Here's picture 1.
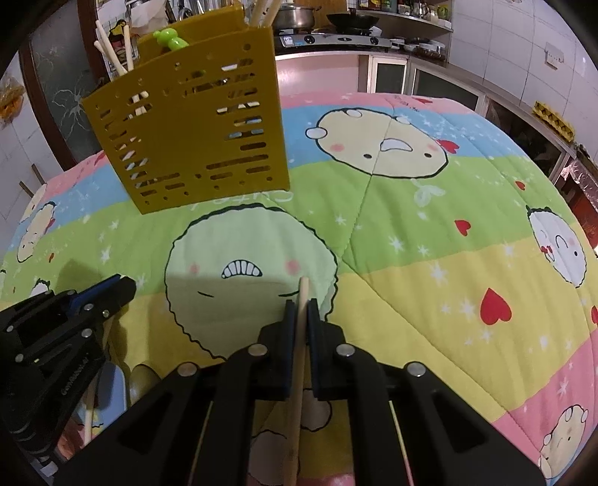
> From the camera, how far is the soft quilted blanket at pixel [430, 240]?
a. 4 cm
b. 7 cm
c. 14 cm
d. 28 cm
c.
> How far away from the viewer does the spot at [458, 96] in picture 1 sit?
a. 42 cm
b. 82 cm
b.
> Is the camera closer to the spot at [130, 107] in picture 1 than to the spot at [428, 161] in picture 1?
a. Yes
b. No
a.
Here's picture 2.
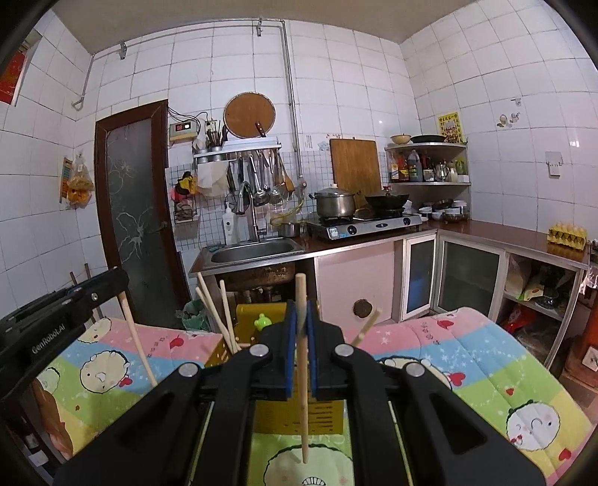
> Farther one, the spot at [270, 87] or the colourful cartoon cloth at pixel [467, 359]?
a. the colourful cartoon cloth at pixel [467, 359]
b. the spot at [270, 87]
b.
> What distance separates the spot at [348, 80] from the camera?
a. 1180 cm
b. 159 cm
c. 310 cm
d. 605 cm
b.
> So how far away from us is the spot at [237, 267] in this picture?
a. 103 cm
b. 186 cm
a.
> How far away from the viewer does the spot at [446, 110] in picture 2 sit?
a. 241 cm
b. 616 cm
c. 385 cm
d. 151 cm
d.
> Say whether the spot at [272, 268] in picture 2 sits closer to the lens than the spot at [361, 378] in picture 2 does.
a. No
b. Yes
a.
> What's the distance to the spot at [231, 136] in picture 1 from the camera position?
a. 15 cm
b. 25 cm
a.
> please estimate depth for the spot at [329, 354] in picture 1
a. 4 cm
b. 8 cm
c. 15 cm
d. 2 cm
b.
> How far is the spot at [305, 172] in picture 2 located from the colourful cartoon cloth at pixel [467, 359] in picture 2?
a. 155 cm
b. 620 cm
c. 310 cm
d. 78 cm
a.
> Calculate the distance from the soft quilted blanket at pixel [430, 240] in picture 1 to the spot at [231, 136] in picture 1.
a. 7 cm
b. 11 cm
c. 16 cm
c.
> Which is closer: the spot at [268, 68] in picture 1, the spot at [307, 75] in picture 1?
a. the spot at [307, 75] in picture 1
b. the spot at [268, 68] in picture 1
b.
